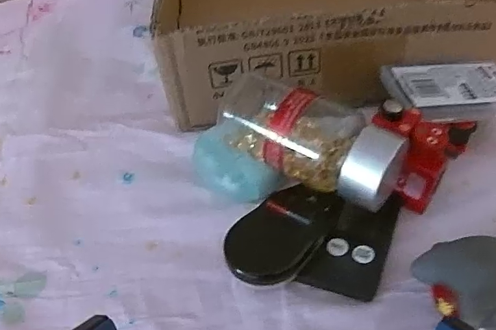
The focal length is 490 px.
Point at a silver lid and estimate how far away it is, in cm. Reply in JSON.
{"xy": [370, 172], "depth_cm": 21.4}
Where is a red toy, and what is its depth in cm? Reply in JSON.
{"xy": [435, 143], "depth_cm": 23.7}
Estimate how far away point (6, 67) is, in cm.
37.5
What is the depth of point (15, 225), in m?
0.267
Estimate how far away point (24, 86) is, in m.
0.353
